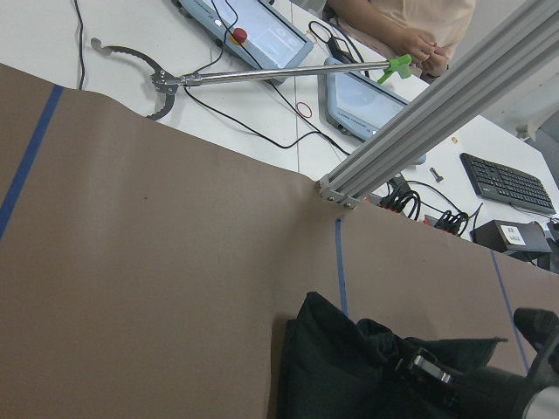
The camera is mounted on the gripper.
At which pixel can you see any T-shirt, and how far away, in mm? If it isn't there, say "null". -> (349, 374), 469mm
